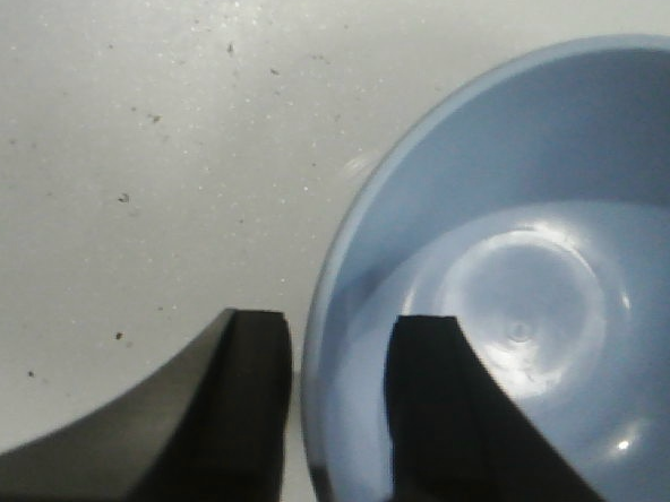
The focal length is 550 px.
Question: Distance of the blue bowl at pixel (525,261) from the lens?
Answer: ~0.163 metres

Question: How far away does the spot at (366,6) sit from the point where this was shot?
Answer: ~0.159 metres

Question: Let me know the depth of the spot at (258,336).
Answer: ~0.104 metres

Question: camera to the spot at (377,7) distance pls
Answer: ~0.159 metres

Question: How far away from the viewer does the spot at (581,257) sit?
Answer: ~0.164 metres

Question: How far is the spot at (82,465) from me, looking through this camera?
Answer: ~0.067 metres

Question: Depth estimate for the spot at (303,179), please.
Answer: ~0.159 metres

